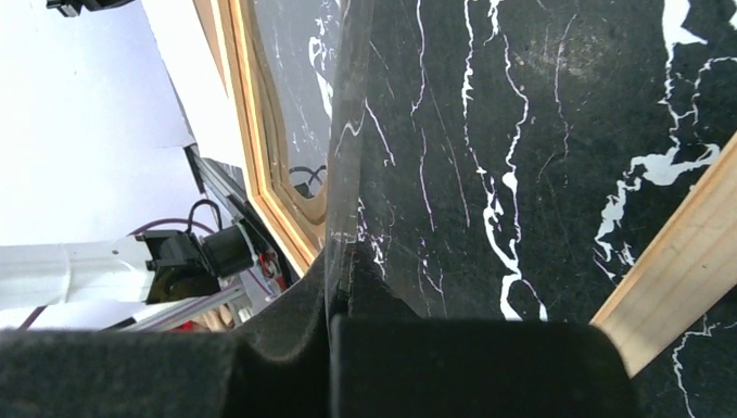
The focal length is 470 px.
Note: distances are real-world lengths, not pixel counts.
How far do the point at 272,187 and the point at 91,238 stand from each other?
57.0 centimetres

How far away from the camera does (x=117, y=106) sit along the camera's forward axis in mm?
781

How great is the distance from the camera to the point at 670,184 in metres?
0.12

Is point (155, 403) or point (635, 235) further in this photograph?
point (635, 235)

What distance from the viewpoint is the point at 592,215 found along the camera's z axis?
0.15 m

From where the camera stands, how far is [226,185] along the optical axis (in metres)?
0.68

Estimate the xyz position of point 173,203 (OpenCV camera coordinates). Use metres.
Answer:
(-0.369, -0.011, 0.887)

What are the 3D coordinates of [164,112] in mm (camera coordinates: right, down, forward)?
(-361, -171, 824)

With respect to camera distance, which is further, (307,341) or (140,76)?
(140,76)

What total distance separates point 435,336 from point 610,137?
120 mm

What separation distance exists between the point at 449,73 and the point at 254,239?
0.48 m

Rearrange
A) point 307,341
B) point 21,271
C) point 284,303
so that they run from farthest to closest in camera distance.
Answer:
point 21,271
point 284,303
point 307,341

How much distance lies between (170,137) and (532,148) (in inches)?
31.83

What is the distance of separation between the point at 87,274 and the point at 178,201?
413mm

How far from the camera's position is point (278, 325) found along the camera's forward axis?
0.08 metres

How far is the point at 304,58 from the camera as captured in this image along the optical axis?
0.929 feet

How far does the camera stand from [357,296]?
0.10m

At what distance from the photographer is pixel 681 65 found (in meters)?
0.11

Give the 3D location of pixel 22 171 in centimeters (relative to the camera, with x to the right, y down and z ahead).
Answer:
(-55.1, -6.0, 74.0)

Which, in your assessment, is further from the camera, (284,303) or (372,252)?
(372,252)

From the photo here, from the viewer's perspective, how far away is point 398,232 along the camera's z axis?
26.8 cm

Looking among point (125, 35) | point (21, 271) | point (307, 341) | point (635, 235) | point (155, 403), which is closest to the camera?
point (155, 403)

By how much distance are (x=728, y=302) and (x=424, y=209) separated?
132 millimetres
